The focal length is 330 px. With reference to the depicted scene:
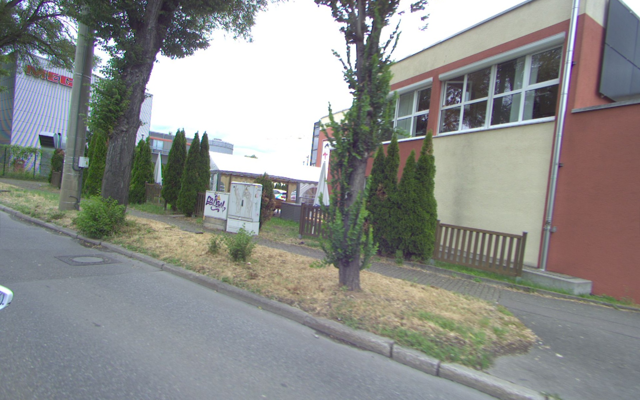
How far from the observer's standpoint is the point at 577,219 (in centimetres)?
744

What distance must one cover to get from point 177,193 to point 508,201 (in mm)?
12367

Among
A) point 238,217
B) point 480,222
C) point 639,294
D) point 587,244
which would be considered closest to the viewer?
point 639,294

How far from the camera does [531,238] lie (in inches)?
325

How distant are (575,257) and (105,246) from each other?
1051 centimetres

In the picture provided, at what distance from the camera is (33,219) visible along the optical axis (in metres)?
9.49

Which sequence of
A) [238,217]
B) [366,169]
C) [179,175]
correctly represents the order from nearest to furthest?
[366,169] < [238,217] < [179,175]

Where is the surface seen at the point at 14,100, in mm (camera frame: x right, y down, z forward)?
(-31815, -10821, 34112)

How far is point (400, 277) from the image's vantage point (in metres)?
6.87

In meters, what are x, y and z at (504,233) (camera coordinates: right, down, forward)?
(4.95, 0.64, 8.88)

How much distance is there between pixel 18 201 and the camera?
1199 centimetres

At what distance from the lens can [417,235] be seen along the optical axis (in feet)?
26.9

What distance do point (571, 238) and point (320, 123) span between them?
6551 millimetres

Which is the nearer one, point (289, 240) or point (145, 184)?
point (289, 240)

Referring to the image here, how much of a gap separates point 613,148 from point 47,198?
60.7 ft

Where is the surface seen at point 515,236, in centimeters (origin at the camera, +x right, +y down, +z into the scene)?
(509, 69, 863)

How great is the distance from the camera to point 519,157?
8.68 meters

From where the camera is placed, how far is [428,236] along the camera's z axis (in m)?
8.06

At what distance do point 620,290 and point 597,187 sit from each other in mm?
2109

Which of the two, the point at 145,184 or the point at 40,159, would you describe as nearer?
the point at 145,184

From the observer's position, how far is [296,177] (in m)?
16.8

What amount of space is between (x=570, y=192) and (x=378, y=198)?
4390mm
